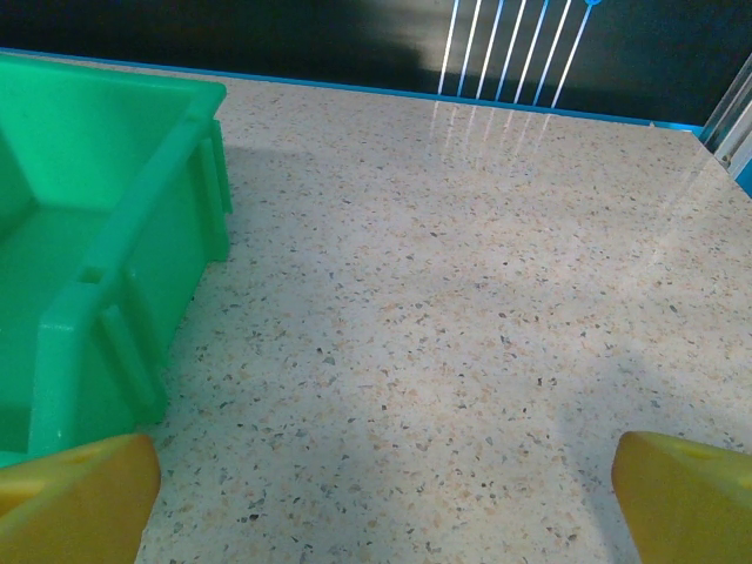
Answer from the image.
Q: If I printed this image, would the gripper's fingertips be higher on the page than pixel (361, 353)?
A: No.
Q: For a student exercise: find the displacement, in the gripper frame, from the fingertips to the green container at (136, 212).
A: You'd move 7.7 centimeters left, 3.0 centimeters up and 7.0 centimeters forward.
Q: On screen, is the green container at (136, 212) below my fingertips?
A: No.
